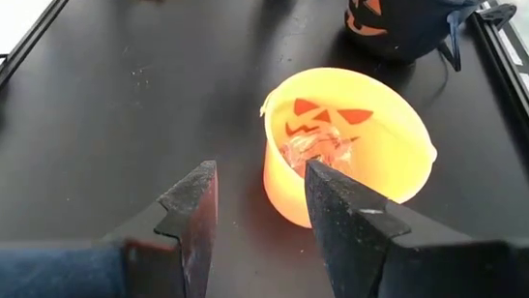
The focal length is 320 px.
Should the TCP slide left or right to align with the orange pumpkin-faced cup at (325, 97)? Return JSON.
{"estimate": "right"}
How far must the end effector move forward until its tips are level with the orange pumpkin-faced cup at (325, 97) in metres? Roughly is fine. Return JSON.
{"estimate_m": 0.23}
